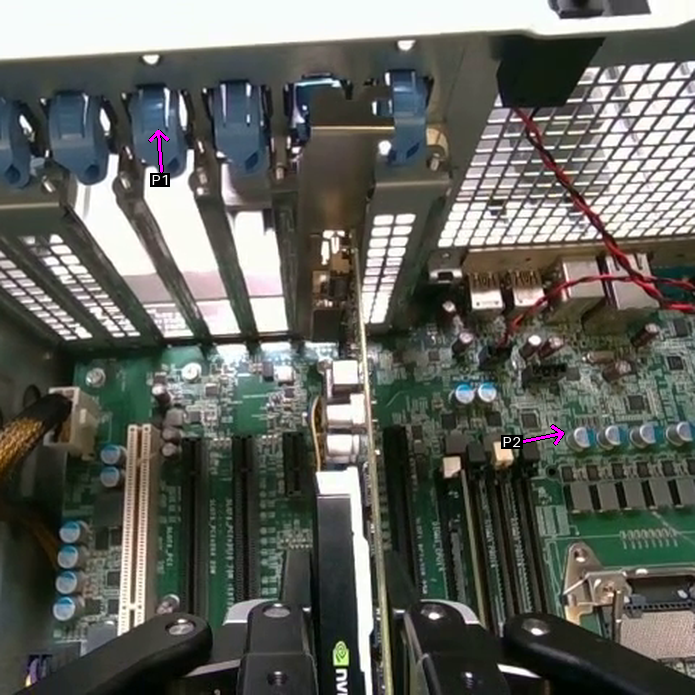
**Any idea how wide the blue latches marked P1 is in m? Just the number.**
0.012

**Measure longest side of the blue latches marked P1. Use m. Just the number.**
0.022

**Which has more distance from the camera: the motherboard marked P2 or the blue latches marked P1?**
motherboard

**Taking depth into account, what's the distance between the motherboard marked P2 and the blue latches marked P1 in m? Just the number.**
0.192

